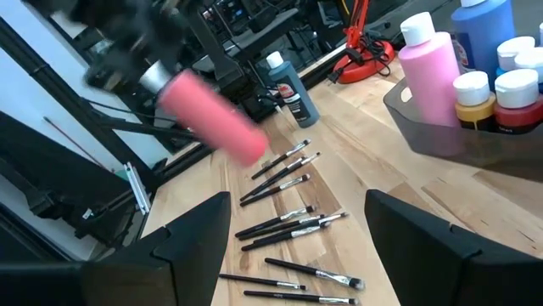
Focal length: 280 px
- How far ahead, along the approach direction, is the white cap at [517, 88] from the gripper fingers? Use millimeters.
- About 135 millimeters.
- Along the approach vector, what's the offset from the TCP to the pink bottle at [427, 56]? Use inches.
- About 8 inches.
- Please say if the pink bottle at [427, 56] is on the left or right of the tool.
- Right.
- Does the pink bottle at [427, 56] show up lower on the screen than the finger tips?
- Nope.
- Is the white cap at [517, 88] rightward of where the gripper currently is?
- Yep.
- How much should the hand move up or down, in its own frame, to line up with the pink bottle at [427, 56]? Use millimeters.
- 51 millimeters up.
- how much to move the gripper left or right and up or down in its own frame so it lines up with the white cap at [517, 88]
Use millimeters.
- 189 millimeters right, 27 millimeters up.
